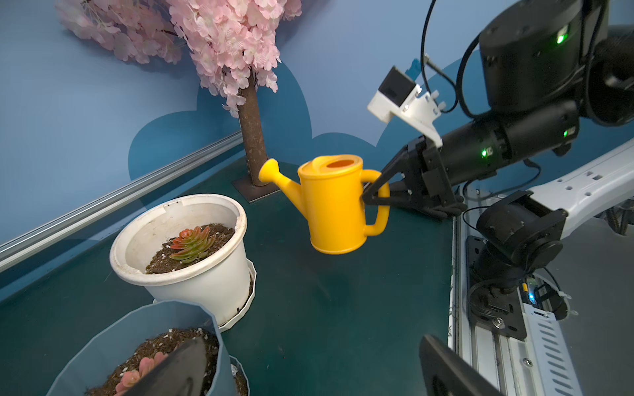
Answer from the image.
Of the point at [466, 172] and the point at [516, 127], the point at [466, 172] is lower.
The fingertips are 9.4 inches off the tabletop.
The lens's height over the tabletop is 13.3 inches.
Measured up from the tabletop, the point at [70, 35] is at 13.1 inches.
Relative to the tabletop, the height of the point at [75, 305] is 0.0 inches.
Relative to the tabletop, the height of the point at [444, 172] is 8.7 inches.
